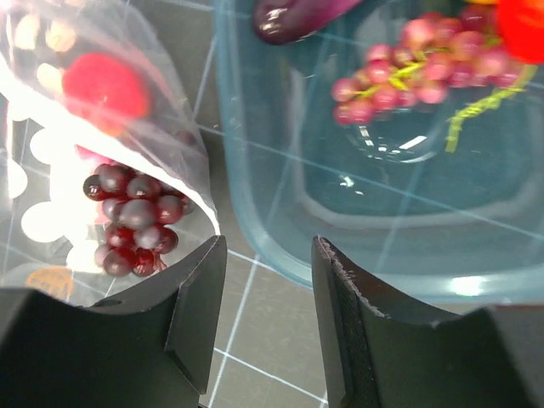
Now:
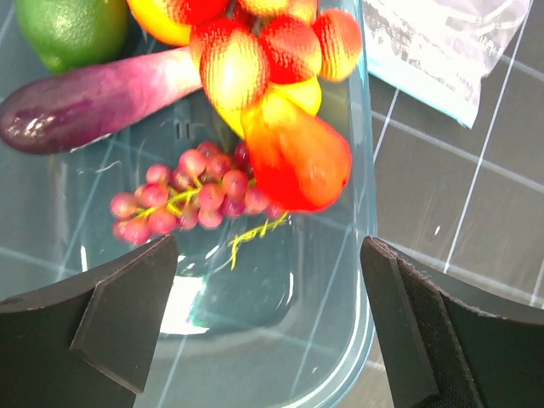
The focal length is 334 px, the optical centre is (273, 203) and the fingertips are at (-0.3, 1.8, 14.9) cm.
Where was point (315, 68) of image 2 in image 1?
out of view
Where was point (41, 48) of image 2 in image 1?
out of view
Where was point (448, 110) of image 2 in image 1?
out of view
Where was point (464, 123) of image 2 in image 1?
out of view
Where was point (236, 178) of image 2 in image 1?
[470, 38]
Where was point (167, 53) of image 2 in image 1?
out of view
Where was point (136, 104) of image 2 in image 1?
out of view
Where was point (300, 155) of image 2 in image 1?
out of view
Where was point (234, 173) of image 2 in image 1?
[467, 34]
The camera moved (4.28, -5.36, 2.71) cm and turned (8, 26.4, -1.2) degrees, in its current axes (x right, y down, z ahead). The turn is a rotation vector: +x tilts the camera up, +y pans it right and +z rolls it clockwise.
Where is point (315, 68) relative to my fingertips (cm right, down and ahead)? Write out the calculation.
In image 1: out of view, so can't triangulate
Estimated depth ≈ 18.5 cm
Right of the camera = (x − centre x) × depth ÷ focal length = (315 − 273) × 18.5 ÷ 334 = 2.3 cm
Down from the camera = (y − centre y) × depth ÷ focal length = (68 − 203) × 18.5 ÷ 334 = -7.5 cm
Offset = (right, down, depth) − fingertips = (2.3, -7.5, 18.5) − (-0.3, 1.8, 14.9) = (2.6, -9.3, 3.6) cm
Would the fingertips close on that exact spot? no
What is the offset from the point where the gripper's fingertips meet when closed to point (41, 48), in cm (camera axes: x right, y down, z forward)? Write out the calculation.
In image 1: out of view, so can't triangulate
Estimated depth ≈ 21.8 cm
Right of the camera ≈ -15.4 cm
Down from the camera ≈ -10.2 cm
Offset = (right, down, depth) − fingertips = (-15.4, -10.2, 21.8) − (-0.3, 1.8, 14.9) = (-15.1, -12.0, 6.9) cm
Would the fingertips close on that exact spot? no
